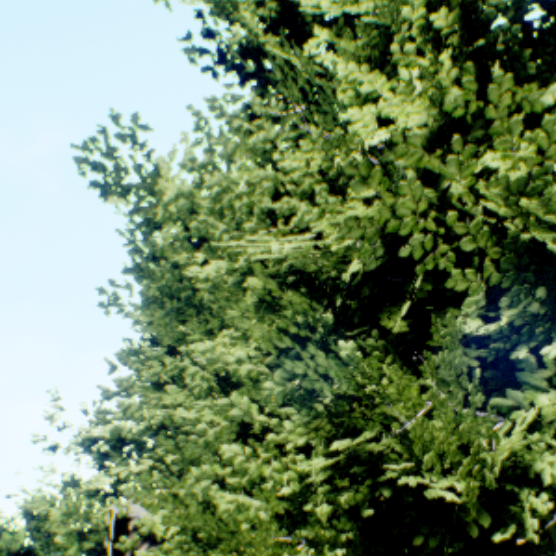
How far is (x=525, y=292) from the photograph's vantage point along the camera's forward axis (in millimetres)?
2471

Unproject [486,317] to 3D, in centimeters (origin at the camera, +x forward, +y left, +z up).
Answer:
(293, -108, -20)

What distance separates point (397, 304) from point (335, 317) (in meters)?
1.93

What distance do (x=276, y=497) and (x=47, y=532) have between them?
249ft

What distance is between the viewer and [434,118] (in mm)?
3202

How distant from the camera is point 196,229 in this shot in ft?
9.52

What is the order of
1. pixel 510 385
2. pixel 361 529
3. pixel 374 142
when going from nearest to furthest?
pixel 510 385
pixel 374 142
pixel 361 529

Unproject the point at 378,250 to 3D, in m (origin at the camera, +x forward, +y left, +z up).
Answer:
(2.47, -0.43, 0.11)

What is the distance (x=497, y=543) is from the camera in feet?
9.38

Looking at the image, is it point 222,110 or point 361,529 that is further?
point 361,529

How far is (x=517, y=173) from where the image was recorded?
2298 mm

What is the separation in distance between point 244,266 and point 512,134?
1.96 meters

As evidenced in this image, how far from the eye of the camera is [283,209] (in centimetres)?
297

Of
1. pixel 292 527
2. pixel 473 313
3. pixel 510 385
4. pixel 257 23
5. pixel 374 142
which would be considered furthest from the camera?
pixel 292 527

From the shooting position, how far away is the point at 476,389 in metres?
2.67

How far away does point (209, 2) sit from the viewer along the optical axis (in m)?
4.93

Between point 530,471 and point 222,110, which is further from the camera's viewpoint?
point 222,110

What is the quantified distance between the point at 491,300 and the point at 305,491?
230cm

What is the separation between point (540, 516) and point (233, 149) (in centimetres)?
226

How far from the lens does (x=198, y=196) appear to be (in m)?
2.93

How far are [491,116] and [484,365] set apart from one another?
1.50m

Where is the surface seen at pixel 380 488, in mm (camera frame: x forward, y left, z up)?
(4260, -774, -1587)

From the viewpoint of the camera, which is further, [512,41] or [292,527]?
[292,527]
